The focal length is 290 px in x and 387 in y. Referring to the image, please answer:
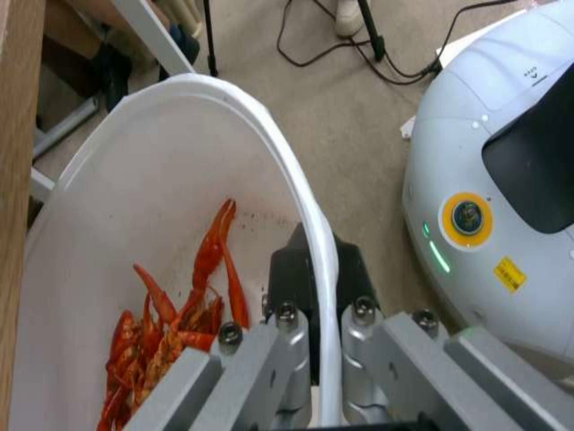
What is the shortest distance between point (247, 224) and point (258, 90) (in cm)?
103.7

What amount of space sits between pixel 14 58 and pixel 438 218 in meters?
0.633

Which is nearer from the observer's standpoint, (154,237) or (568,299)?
(154,237)

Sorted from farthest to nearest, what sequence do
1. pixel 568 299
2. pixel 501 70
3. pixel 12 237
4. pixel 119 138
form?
1. pixel 501 70
2. pixel 568 299
3. pixel 119 138
4. pixel 12 237

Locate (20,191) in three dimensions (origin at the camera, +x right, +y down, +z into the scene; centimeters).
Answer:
(-12.0, -0.8, 12.8)

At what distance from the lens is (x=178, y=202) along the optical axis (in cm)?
25.8

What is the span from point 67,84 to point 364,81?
1517 millimetres

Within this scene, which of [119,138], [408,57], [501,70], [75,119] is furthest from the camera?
[75,119]

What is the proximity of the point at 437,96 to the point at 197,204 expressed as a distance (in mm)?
620

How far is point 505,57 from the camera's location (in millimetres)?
621

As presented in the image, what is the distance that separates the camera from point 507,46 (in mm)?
628

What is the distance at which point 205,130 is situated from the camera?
0.215 metres

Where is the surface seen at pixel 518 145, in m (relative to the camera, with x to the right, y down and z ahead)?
(0.453, -0.102, 0.564)

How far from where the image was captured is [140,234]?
260mm

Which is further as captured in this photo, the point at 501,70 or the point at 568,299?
the point at 501,70

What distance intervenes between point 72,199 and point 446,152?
2.105ft

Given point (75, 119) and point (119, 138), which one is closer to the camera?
point (119, 138)

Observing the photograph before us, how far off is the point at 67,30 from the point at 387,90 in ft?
4.635

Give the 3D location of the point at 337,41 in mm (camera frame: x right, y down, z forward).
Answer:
(200, -521, 1157)

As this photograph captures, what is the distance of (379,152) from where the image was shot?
0.947 m

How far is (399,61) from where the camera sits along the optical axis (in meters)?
1.035

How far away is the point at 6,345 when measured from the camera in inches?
4.21

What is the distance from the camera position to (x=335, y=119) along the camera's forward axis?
1.042m
